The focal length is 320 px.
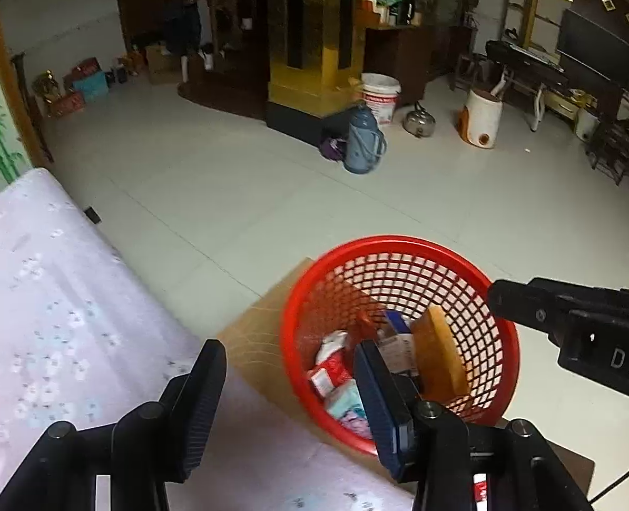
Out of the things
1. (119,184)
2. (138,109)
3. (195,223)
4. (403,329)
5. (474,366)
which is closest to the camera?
(474,366)

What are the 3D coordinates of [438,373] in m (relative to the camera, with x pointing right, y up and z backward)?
(0.124, -0.115, -0.288)

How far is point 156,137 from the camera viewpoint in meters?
2.110

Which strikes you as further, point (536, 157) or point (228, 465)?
point (536, 157)

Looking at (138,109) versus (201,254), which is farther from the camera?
(138,109)

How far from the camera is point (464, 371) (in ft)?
0.907

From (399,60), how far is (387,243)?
230.2 cm

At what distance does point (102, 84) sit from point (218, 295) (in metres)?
3.716

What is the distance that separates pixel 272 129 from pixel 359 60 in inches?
30.44

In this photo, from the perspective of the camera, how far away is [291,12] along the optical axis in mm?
1453

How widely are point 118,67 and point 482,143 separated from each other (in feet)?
14.125

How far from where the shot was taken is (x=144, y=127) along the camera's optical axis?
2.238 meters

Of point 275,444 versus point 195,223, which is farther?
point 195,223

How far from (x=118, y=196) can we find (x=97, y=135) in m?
1.202

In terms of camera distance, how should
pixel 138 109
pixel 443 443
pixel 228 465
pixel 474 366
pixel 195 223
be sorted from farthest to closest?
pixel 138 109 → pixel 195 223 → pixel 474 366 → pixel 228 465 → pixel 443 443

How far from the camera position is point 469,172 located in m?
1.904

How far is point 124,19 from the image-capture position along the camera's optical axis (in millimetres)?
2970

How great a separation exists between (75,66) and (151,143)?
8.675ft

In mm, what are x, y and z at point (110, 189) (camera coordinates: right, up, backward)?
(-1239, 416, -1669)

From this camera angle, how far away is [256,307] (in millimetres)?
465

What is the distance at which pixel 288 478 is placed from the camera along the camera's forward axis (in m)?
0.187

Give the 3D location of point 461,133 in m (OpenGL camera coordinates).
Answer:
(1.180, 0.969, -2.254)

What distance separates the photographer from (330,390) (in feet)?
1.055
